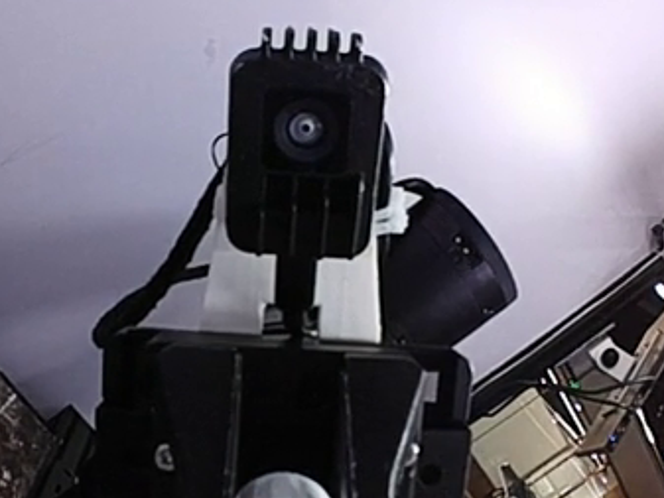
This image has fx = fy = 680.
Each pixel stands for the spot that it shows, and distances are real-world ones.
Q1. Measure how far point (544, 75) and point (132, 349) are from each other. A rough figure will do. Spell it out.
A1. Six hundred eighty-one millimetres

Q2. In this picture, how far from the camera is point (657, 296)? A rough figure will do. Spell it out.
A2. Seven hundred ninety-seven millimetres

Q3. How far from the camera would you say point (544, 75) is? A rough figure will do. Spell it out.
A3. Seven hundred thirty-seven millimetres

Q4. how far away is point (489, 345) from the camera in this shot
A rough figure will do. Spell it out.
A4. Seven hundred ninety-nine millimetres

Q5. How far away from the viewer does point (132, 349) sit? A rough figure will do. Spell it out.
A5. One hundred sixty-seven millimetres

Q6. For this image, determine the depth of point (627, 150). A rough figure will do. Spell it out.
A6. Seven hundred sixty-seven millimetres

